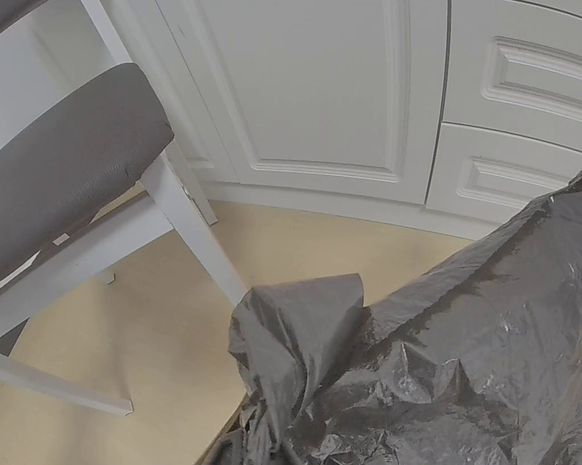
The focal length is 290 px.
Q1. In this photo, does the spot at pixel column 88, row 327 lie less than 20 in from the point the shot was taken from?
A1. No.

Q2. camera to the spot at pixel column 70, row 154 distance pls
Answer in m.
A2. About 0.207 m.

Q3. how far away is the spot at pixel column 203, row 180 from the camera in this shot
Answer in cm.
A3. About 72.8 cm.

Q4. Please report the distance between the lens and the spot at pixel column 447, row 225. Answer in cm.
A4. About 57.7 cm.

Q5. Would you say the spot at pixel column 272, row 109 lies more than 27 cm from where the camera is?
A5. Yes.

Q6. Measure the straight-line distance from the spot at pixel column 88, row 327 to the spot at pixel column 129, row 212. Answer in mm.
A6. About 609 mm.

